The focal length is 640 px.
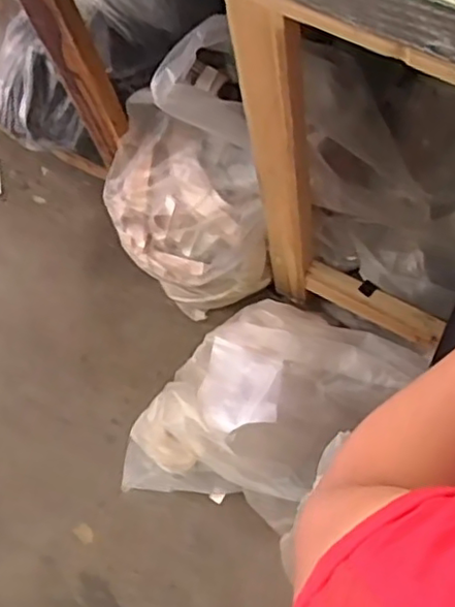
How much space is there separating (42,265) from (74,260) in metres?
0.064

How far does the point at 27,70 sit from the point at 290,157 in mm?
508

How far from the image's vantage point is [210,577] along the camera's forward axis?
3.483 feet

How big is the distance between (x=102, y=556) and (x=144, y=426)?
0.238 meters

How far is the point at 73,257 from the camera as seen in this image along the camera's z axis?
1.363 metres

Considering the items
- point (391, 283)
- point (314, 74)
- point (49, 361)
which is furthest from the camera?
point (49, 361)

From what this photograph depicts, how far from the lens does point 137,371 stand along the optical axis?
119.9 centimetres

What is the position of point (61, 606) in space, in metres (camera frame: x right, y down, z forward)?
(-0.276, 0.514, 1.074)

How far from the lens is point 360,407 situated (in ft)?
3.294

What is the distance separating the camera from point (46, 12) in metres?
0.898

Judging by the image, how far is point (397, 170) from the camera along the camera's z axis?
3.465 ft

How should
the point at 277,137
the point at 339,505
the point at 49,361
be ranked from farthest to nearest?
1. the point at 49,361
2. the point at 277,137
3. the point at 339,505

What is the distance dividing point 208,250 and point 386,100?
43.3 centimetres

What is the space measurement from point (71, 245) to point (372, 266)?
25.04 inches

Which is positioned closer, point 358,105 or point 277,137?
point 277,137

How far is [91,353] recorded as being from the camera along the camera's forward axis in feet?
4.072

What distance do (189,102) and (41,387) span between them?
0.633 m

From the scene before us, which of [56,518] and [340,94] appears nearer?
[340,94]

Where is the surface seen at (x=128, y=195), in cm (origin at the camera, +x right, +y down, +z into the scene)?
(-16.2, -17.9, 114.2)

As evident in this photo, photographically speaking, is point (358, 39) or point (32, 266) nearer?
point (358, 39)

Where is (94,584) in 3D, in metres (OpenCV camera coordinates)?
(-0.223, 0.483, 1.082)

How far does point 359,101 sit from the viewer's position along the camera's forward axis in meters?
1.005

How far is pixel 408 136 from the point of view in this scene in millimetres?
1137
